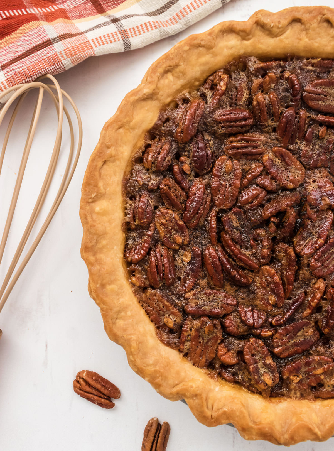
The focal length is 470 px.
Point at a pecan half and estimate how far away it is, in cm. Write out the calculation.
Pixel: (286, 266)
Endpoints: (283, 242), (287, 298)
Size in the image = √((287 - 283)² + (298 - 242)²) = 56 px
Physical size ≈ 3.2 cm
Depth = focal length · physical size / size in the image = 470 · 3.2 / 56 = 26.9 cm
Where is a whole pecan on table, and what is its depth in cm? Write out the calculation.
Pixel: (95, 389)
Endpoints: (75, 377), (117, 398)
Size in the image = √((117 - 75)² + (398 - 377)²) = 47 px
Physical size ≈ 3.1 cm
Depth = focal length · physical size / size in the image = 470 · 3.1 / 47 = 31.0 cm
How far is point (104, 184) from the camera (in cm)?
25.8
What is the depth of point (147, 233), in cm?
26.3
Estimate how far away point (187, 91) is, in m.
0.27
